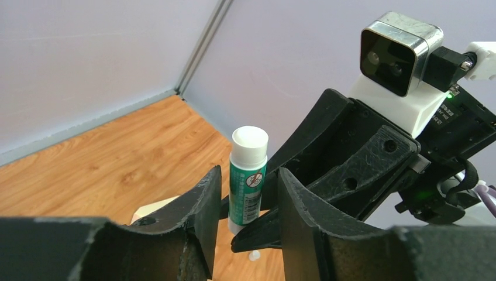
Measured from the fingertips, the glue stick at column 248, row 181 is 1.4 centimeters away.
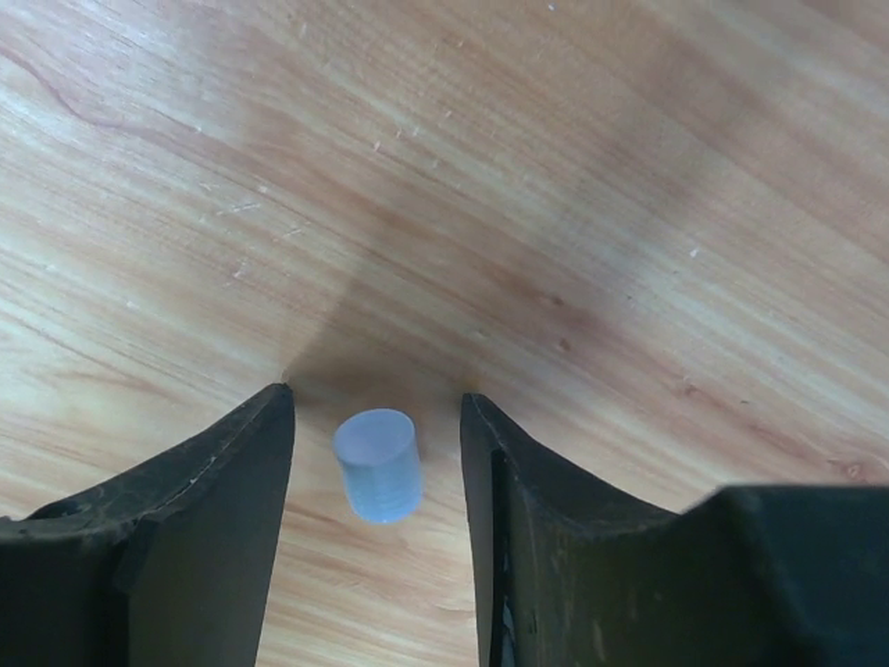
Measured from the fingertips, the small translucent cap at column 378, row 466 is 1.7 centimeters away.
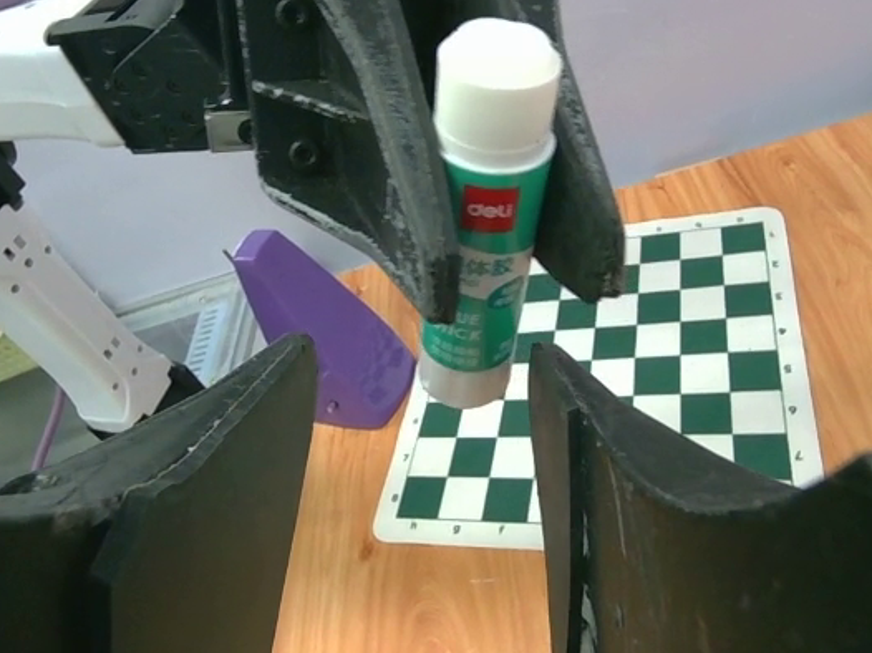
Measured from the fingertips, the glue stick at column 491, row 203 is 5.0 centimeters away.
